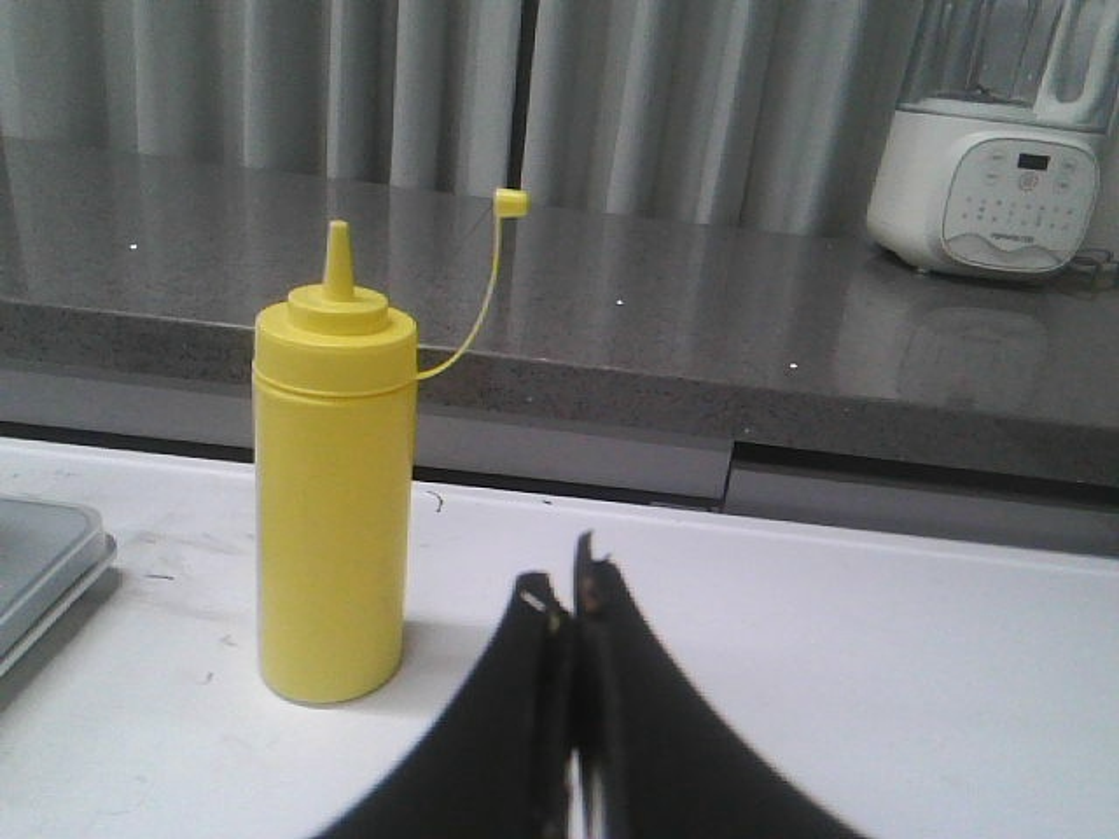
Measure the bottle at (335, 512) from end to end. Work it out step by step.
Actual size ≈ 19.9 cm
Opposite edges: (335, 221), (335, 701)
Size in the image = 701 − 221 = 480 px
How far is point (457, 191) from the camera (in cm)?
113.3
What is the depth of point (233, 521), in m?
0.495
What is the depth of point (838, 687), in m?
0.416
